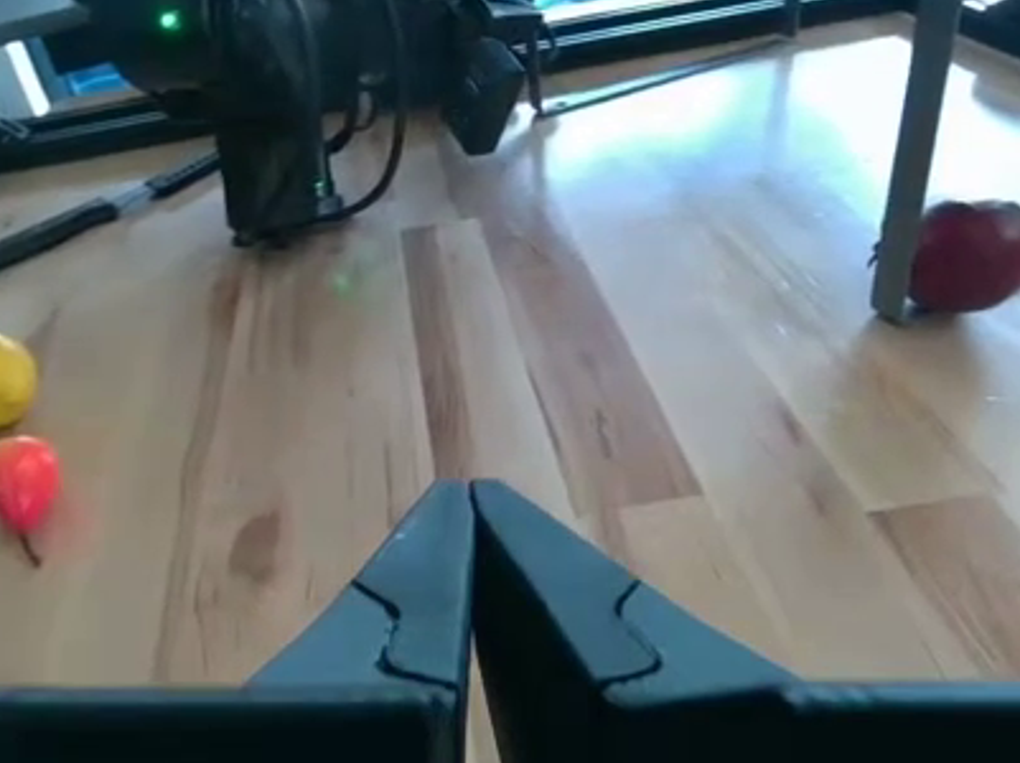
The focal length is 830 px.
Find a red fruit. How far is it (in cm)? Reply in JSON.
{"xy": [975, 265], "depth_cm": 30.2}
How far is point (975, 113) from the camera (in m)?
0.475
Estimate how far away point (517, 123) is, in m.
0.567
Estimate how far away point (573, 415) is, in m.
0.317
